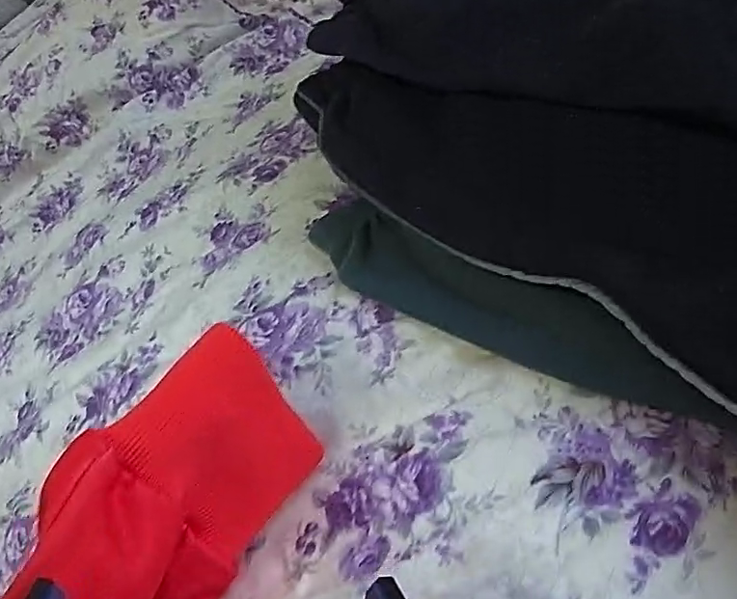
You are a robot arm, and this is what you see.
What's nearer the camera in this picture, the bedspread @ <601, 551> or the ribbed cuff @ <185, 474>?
bedspread

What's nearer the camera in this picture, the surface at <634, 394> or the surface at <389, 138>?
surface at <634, 394>

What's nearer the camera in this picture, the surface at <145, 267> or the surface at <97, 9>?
surface at <145, 267>

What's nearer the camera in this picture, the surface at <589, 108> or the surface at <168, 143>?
surface at <589, 108>

